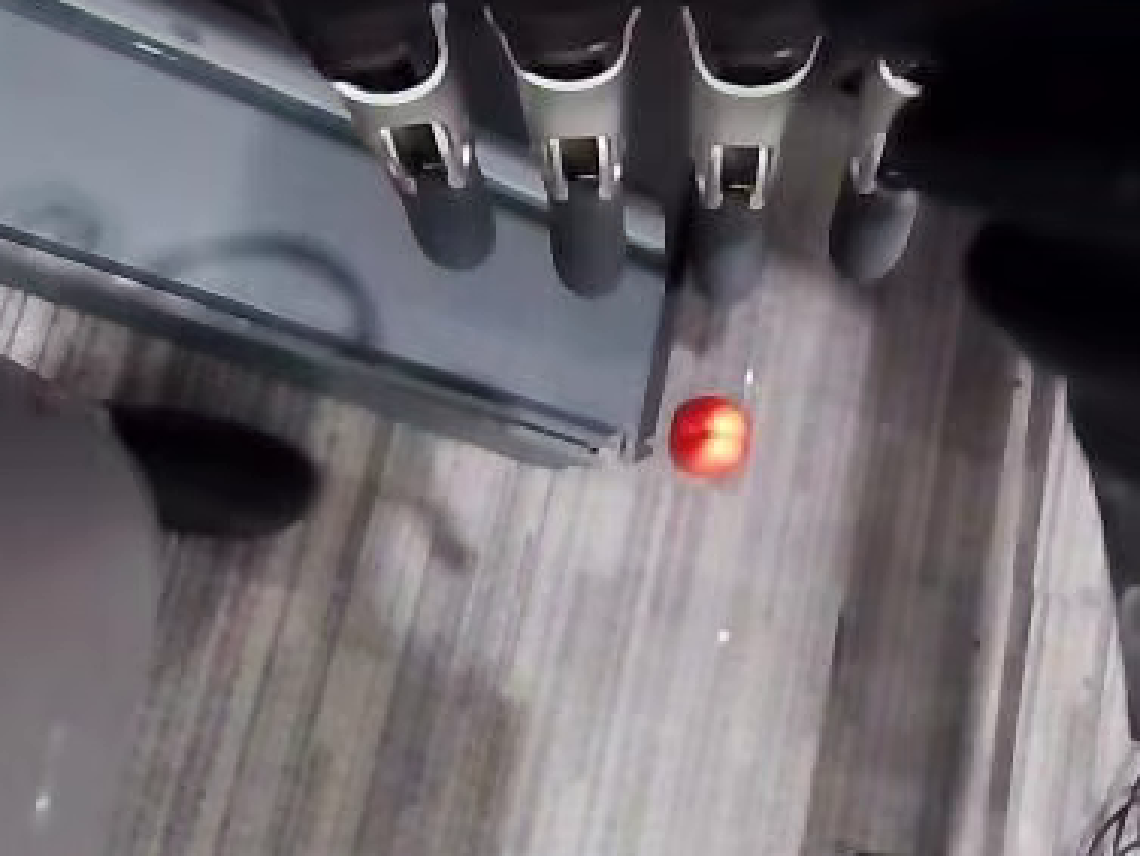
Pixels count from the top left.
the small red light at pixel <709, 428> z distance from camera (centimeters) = 66.6
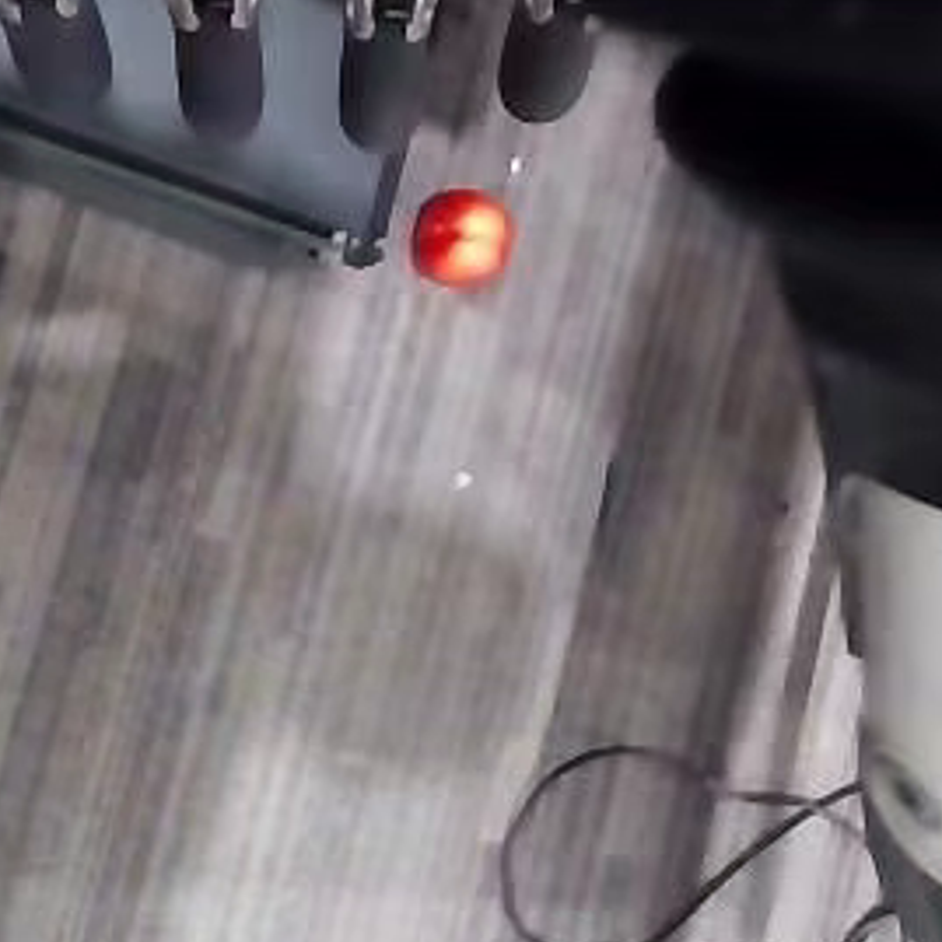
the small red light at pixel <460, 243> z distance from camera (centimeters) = 63.1
